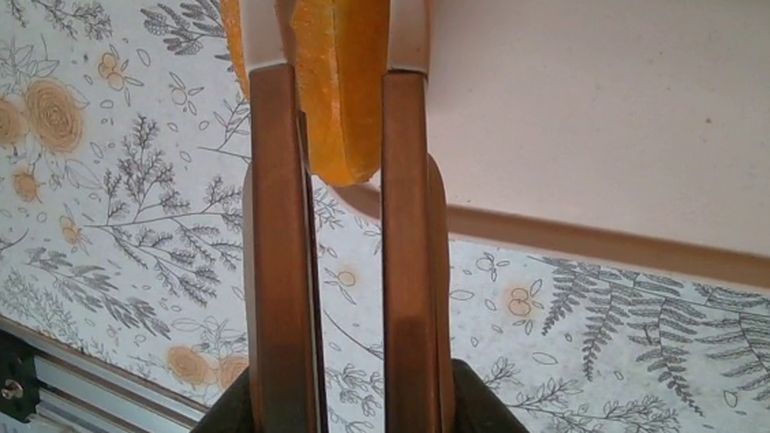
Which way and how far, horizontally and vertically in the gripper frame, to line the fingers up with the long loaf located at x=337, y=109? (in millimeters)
To center the long loaf located at x=337, y=109 on the tool axis, the gripper moves 3 millimeters to the left and 32 millimeters up.

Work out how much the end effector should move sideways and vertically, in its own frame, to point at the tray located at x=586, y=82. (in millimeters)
To center the tray located at x=586, y=82 on the tool axis, the gripper moves 81 millimeters to the right and 29 millimeters up.

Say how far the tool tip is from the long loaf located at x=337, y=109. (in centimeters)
About 7.2 centimeters from the long loaf located at x=337, y=109.

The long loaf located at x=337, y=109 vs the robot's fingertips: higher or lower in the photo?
In the photo, the long loaf located at x=337, y=109 appears higher than the robot's fingertips.

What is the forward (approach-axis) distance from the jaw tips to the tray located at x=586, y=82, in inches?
Around 4.3 inches to go.

